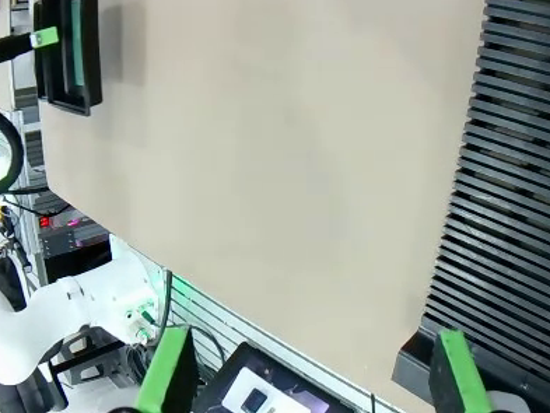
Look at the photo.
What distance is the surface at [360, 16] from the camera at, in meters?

The depth is 0.354 meters.

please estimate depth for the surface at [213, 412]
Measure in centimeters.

The depth is 74.4 centimeters.

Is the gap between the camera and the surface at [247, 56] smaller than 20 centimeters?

No.

